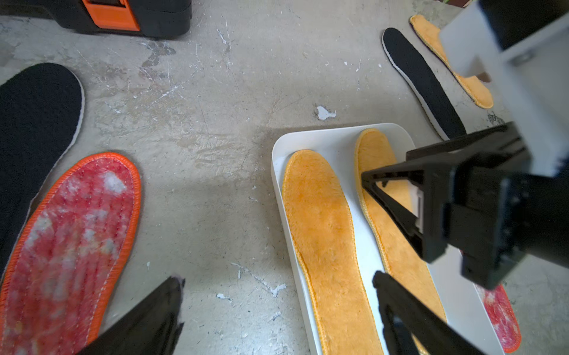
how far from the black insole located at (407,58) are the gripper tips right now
43.8 centimeters.
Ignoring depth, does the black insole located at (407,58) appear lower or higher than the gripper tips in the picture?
Higher.
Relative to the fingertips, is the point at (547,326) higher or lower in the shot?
Lower.
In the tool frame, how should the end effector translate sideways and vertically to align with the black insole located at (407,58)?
Right 23.3 centimeters and up 10.1 centimeters.
